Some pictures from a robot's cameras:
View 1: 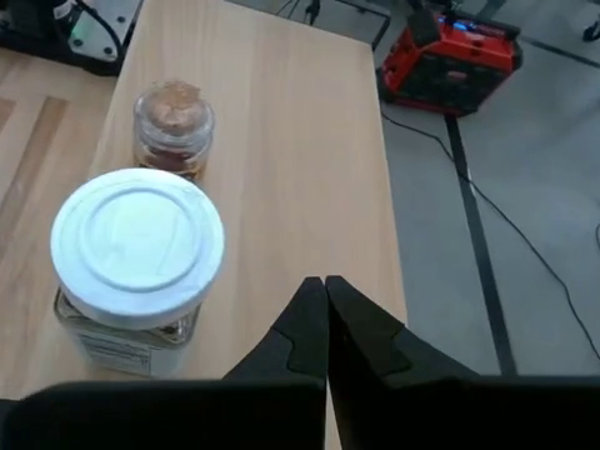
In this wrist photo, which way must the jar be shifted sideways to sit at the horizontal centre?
Right.

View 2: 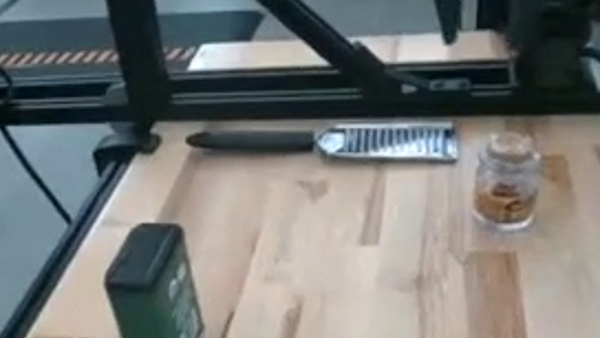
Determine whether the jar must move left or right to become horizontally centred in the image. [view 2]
Left.

